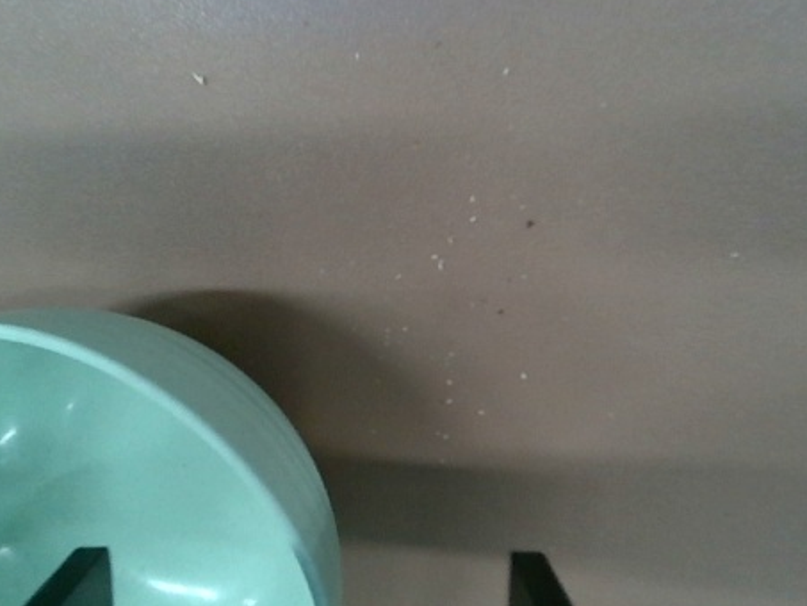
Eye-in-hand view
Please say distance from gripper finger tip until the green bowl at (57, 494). 9.8 centimetres.
